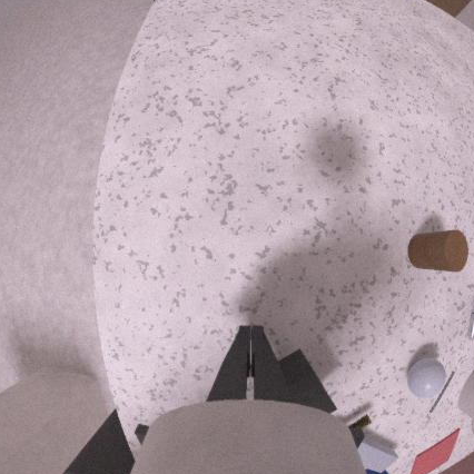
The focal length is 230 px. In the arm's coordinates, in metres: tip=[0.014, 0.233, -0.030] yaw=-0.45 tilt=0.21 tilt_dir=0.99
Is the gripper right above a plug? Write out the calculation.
Plug: pixel (473, 322)
Going straight down, the gripper lands at: (250, 331)
Error right in the picture ≈ 0.248 m
Error up in the picture ≈ -0.012 m, after correcting for the viewing angle (in raw pixels, the point is above the landing spot)
Picture right, in the arm's axes = (cos(yaw), sin(yaw)) = (cos(-0.45), sin(-0.45)) = (0.900, -0.435)
Picture up, in the arm's axes = (-sin(yaw), cos(yaw)) = (0.435, 0.900)
Move = error right × picture right + error up × picture up = 0.248 × (0.900, -0.435) + (-0.012) × (0.435, 0.900) = (0.218, -0.119) m
Target = tip + move = (0.014, 0.233) + (0.218, -0.119) = (0.232, 0.114) m
Length of the move = √(0.218² + (-0.119)²) = 0.248 m
Lined up (within 0.02 m)? 0.248 ≥ 0.02, so no
